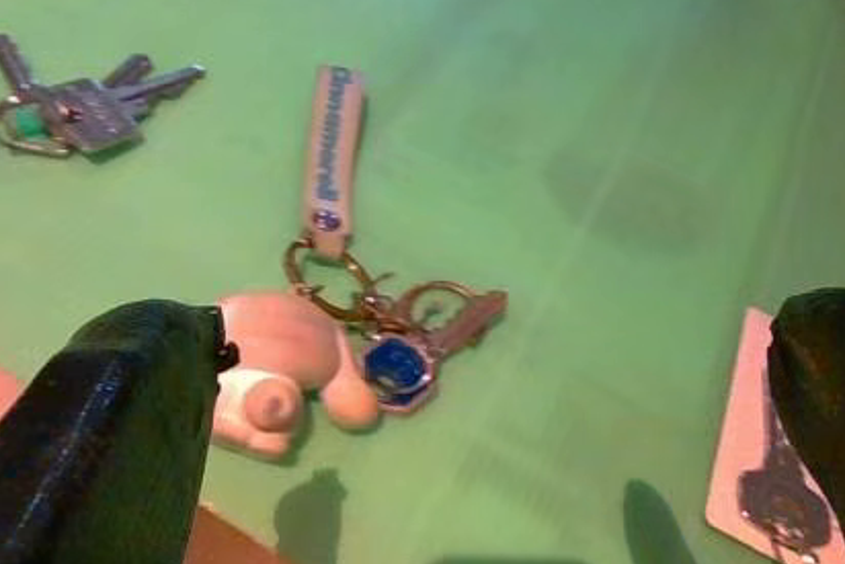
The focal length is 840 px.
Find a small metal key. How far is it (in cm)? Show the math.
Position in the image: (398, 366)
Edge pixels: (392, 306), (449, 356)
Size in pixels = √((449 - 392)² + (356 - 306)²) = 76 px
Real size ≈ 2.0 cm
Distance = focal length × real size / size in pixels = 840 × 2.0 / 76 = 22.1 cm
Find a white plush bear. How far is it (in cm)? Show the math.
Position in the image: (294, 349)
Edge pixels: (296, 296), (296, 429)
Size in pixels = 429 - 296 = 133 px
Real size ≈ 3.0 cm
Distance = focal length × real size / size in pixels = 840 × 3.0 / 133 = 18.9 cm
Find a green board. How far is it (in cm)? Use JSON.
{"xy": [669, 105], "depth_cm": 31.5}
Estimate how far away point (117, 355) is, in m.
0.08
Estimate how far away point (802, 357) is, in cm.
9.5
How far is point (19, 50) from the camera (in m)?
0.25
